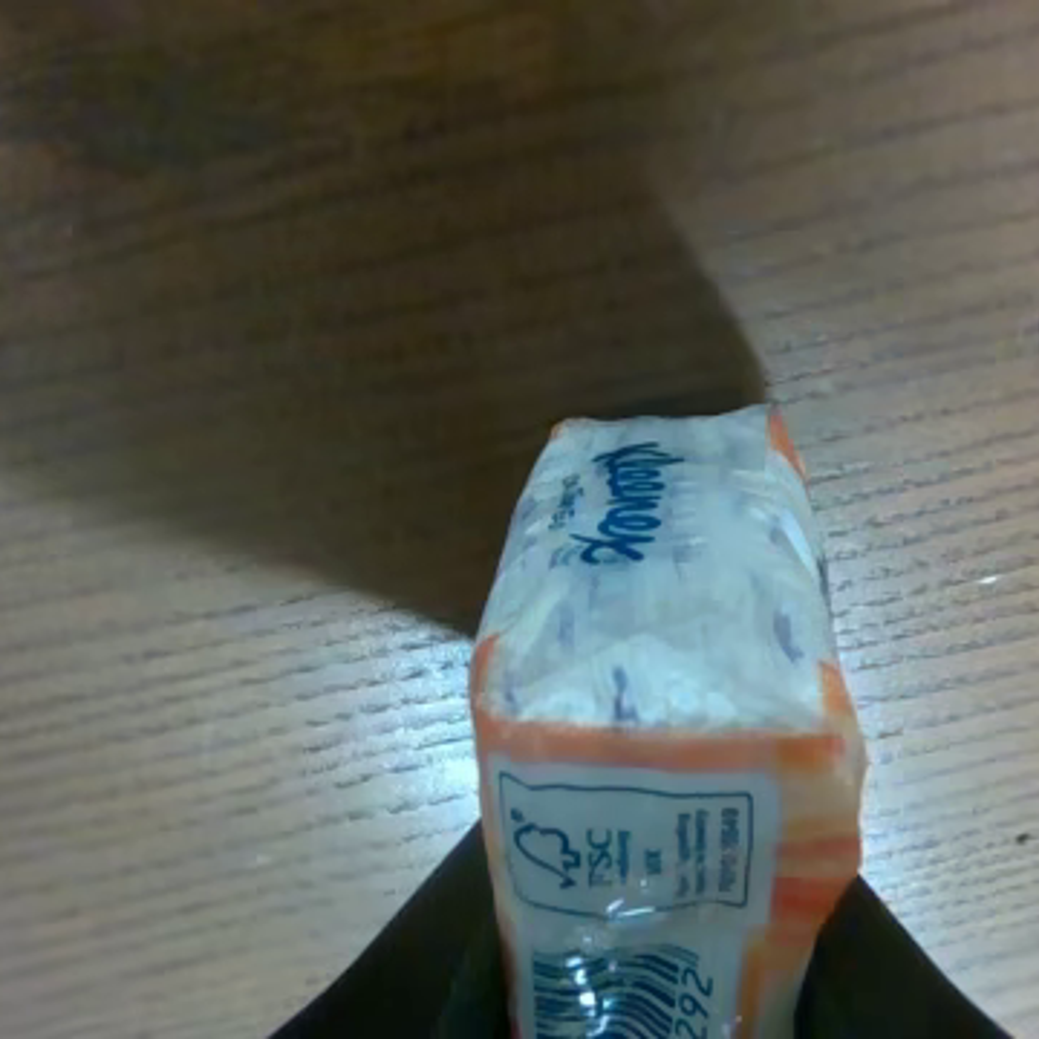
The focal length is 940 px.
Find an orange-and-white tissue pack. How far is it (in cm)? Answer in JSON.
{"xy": [671, 679], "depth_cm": 6.5}
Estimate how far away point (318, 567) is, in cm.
10.6
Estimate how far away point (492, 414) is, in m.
0.10
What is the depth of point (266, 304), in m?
0.09
